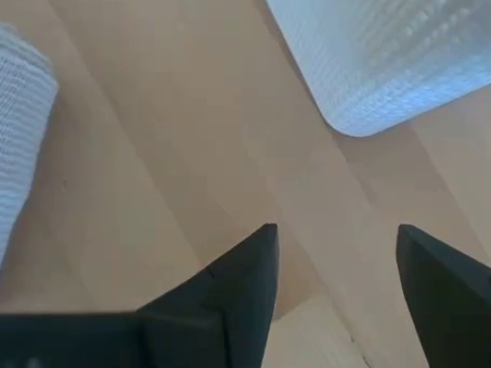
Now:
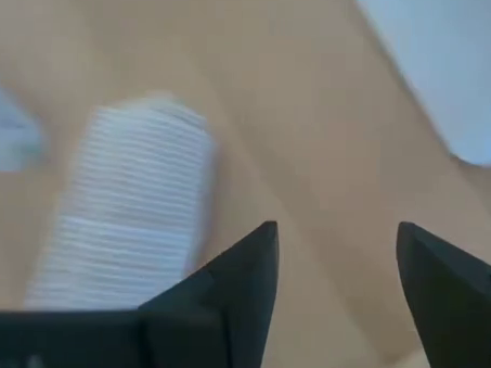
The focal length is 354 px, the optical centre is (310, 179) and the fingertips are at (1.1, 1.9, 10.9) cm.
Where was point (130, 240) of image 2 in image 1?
out of view
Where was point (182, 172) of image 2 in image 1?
[12, 115]
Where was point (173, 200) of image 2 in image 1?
out of view
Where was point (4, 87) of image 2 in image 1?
out of view
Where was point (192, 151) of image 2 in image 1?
[27, 92]
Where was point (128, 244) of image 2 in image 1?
out of view
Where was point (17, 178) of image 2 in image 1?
out of view
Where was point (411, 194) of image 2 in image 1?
[282, 159]
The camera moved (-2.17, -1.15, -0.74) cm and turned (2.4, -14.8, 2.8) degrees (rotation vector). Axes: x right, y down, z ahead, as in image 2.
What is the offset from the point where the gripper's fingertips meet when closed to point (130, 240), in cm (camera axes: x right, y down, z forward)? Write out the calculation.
In image 1: out of view, so can't triangulate
Depth ≈ 15.7 cm
Right of the camera = (x − centre x) × depth ÷ focal length = (130 − 310) × 15.7 ÷ 354 = -8.0 cm
Down from the camera = (y − centre y) × depth ÷ focal length = (240 − 179) × 15.7 ÷ 354 = 2.7 cm
Offset = (right, down, depth) − fingertips = (-8.0, 2.7, 15.7) − (1.1, 1.9, 10.9) = (-9.1, 0.8, 4.8) cm
Would closing now pinch that exact spot? no
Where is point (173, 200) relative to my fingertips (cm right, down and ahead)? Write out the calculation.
In image 1: out of view, so can't triangulate
Depth ≈ 16.6 cm
Right of the camera = (x − centre x) × depth ÷ focal length = (173 − 310) × 16.6 ÷ 354 = -6.4 cm
Down from the camera = (y − centre y) × depth ÷ focal length = (200 − 179) × 16.6 ÷ 354 = 1.0 cm
Offset = (right, down, depth) − fingertips = (-6.4, 1.0, 16.6) − (1.1, 1.9, 10.9) = (-7.5, -0.9, 5.7) cm
Would closing now pinch that exact spot? no
